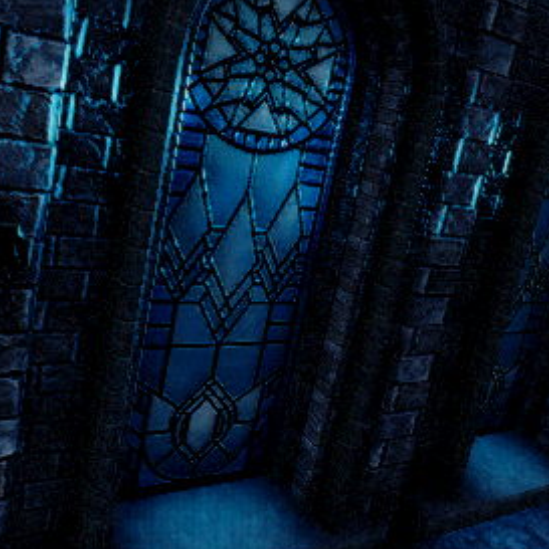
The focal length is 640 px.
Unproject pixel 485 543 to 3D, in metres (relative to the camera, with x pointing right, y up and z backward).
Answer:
(2.01, -2.53, -5.99)

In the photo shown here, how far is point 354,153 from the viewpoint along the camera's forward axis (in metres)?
4.48

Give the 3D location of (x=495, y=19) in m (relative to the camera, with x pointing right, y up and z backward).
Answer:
(1.54, 1.77, -4.20)

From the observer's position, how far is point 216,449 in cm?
494

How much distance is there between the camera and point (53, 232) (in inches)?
136

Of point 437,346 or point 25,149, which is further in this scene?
point 437,346

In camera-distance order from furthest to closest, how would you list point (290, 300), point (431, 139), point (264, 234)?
point (290, 300)
point (264, 234)
point (431, 139)

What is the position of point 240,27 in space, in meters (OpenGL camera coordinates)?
(-0.19, 1.52, -3.92)

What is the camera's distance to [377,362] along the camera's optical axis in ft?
14.7

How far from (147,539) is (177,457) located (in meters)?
0.57

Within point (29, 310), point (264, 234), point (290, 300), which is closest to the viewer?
point (29, 310)

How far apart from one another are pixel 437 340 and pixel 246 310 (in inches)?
61.0

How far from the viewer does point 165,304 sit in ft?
14.3

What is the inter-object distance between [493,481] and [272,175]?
11.8 ft

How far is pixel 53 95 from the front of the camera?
3.17 meters

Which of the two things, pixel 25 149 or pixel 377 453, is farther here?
pixel 377 453

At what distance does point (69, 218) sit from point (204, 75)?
3.92ft

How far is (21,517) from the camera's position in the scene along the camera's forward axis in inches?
155

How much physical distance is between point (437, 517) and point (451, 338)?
147 cm

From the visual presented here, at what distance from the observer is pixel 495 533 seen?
6.16 m

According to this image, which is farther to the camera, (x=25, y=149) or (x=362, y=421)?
(x=362, y=421)

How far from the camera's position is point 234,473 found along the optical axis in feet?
16.8

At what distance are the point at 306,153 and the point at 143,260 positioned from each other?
1.54m
